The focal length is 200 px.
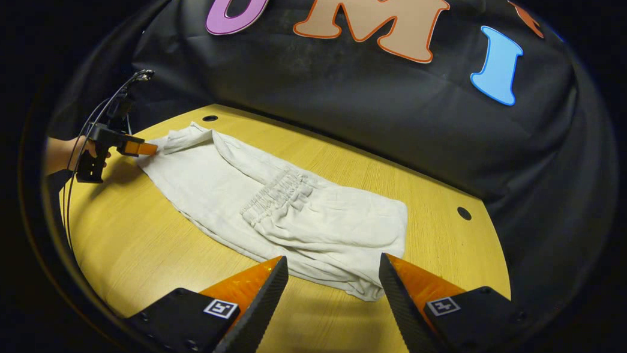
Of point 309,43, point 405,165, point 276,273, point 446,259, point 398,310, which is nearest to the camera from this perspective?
point 398,310

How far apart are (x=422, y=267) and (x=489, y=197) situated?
1.576ft

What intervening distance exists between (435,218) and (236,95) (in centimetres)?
74.0

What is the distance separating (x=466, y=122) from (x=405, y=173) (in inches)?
10.09

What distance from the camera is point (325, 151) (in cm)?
54.0

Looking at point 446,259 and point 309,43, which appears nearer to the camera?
point 446,259

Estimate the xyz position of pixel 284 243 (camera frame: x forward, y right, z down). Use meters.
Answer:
(0.244, -0.041, 0.102)

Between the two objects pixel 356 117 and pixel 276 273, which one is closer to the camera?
pixel 276 273

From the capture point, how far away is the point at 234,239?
25.3cm

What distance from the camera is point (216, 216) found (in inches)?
11.09

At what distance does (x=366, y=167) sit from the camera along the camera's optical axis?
0.512m

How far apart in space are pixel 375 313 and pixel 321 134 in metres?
0.572

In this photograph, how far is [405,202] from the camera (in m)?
0.412

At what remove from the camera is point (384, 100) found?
0.443 meters

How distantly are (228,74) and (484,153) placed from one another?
87.6 cm

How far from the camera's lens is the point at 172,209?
279mm

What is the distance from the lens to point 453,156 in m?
0.451

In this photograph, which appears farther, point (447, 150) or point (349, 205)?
point (447, 150)

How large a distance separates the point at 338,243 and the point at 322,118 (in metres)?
0.424

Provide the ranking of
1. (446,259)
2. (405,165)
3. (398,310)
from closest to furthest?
(398,310)
(446,259)
(405,165)

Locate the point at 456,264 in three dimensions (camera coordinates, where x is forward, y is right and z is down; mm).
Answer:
(266, 283, 203)

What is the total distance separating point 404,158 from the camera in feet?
1.738

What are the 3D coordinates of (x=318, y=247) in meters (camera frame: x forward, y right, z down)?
(0.236, 0.006, 0.105)
